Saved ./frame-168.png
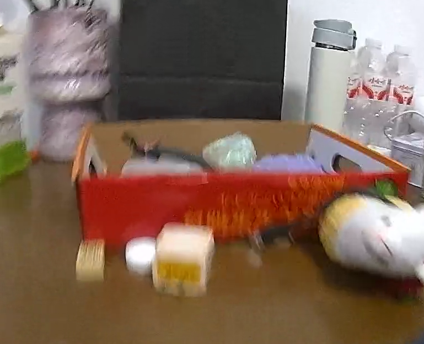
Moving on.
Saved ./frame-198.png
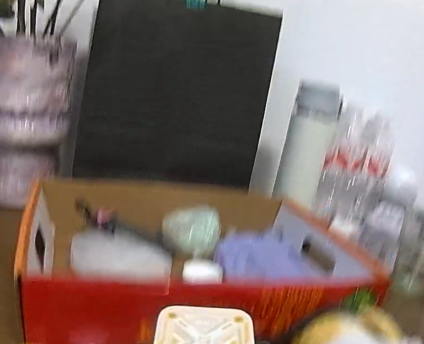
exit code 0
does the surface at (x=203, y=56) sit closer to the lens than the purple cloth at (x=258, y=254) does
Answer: No.
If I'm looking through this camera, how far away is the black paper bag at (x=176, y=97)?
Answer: 55.1 cm.
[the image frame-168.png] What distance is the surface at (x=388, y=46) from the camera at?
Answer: 74.7 cm.
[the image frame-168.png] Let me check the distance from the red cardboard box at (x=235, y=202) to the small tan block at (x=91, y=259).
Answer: 12.7 cm.
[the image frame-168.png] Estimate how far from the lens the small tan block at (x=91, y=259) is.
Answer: 30.8 cm.
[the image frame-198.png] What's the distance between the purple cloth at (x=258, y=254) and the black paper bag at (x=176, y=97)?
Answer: 23.9 cm.
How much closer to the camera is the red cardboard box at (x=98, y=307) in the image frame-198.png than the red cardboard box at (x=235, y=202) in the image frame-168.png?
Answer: 8.9 cm.
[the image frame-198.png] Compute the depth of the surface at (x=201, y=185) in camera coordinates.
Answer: 58.4 cm.
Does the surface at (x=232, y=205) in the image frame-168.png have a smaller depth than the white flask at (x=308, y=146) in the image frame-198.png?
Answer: Yes.
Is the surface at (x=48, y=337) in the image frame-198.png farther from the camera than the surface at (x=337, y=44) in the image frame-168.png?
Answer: No.
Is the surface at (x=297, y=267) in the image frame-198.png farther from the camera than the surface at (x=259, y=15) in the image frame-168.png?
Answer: No.
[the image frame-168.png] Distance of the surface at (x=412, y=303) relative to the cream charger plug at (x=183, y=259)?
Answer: 18.3 cm.
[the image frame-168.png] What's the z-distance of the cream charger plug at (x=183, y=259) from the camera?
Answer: 28.1 cm.
